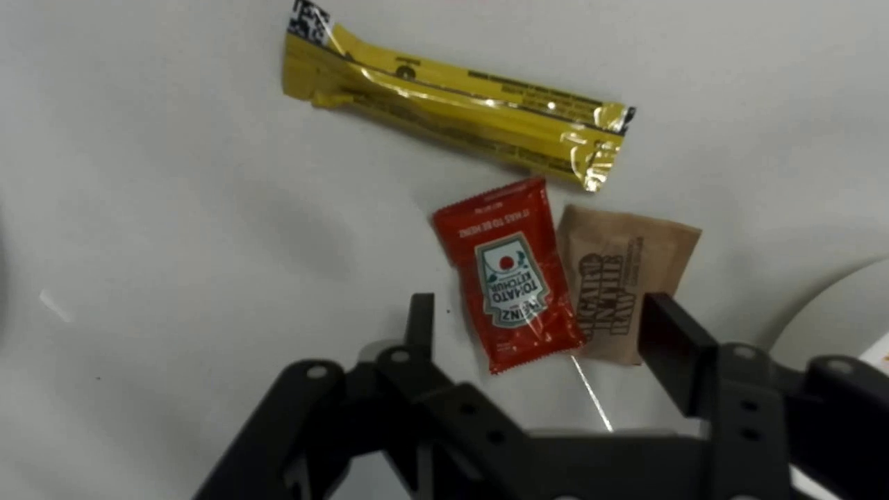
(1) Distance from the red ketchup sachet at (510, 278) to the yellow stick packet at (459, 104) (centimetres)? Round it.
Solution: 6
(2) What's the red ketchup sachet at (510, 278)'s width (centimetres)? Round it.
Solution: 4
(3) Please report the distance between the lens and the brown sugar sachet at (619, 278). Measure in centimetres. Round it.
Solution: 19
